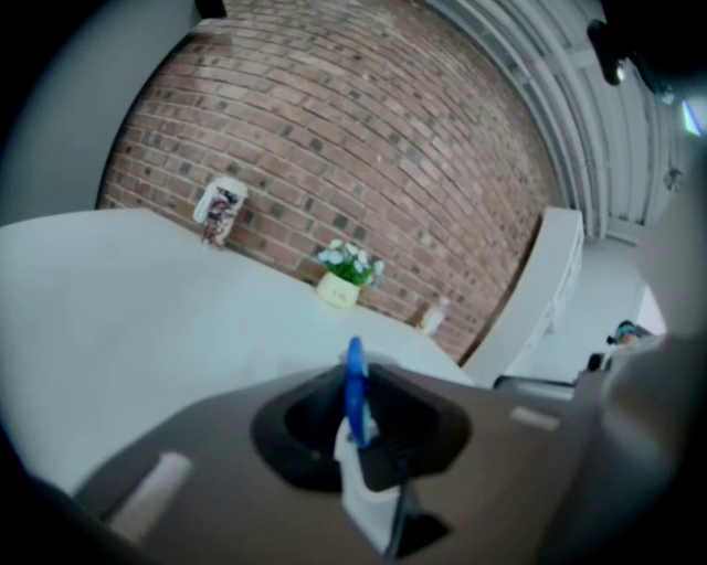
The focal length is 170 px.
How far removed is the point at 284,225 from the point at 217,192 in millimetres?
205

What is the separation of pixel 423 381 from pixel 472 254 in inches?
32.62

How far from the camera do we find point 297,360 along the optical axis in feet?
0.730

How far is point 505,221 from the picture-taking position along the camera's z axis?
683 mm

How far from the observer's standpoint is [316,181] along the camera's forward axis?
442mm

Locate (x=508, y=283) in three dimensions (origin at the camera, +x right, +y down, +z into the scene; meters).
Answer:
(1.011, 0.003, 0.861)

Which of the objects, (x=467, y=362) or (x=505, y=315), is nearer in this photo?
(x=505, y=315)

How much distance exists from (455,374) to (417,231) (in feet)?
1.656

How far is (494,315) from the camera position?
0.928m

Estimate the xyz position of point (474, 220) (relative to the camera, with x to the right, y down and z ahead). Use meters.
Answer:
(0.537, -0.281, 0.626)

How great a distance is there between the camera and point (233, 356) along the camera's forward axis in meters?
0.167

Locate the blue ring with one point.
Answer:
[354,384]

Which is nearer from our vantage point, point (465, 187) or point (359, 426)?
point (359, 426)

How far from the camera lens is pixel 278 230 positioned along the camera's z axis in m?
0.463

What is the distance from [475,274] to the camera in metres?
0.736

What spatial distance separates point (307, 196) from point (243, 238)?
232mm

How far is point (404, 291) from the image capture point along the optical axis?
654 millimetres

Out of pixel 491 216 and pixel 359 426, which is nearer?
pixel 359 426
